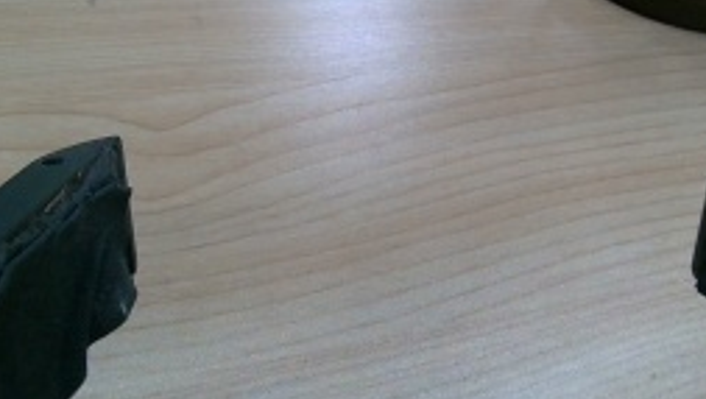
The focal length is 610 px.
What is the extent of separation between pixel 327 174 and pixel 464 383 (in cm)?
6.3

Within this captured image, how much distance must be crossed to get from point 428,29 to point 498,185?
73 mm

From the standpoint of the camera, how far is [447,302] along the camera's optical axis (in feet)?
0.46

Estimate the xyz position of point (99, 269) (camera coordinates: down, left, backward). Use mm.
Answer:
(9, 33, -80)

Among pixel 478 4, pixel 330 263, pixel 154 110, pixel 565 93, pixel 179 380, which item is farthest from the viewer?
pixel 478 4

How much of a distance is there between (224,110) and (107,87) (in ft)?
0.12

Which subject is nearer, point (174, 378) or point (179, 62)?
point (174, 378)

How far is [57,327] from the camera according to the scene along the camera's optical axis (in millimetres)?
71

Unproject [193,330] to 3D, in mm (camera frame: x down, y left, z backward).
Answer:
(27, 34, -130)

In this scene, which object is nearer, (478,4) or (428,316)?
(428,316)

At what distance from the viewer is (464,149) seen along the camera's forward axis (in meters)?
0.17

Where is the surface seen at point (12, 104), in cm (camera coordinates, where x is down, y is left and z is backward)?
(-2.7, 9.6, -16.8)

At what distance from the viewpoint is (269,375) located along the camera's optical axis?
12.5cm

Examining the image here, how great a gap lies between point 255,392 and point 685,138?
0.15m

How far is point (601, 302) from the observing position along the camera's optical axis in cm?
14.3

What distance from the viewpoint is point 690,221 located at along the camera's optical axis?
16.2 cm

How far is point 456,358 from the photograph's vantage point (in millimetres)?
131

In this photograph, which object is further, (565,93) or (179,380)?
(565,93)

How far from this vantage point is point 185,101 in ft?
0.57

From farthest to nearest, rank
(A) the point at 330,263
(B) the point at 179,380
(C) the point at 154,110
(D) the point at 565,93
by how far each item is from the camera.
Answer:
1. (D) the point at 565,93
2. (C) the point at 154,110
3. (A) the point at 330,263
4. (B) the point at 179,380

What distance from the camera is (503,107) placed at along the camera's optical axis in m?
0.18

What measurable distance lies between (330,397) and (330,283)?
0.03m

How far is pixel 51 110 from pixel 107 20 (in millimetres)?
45
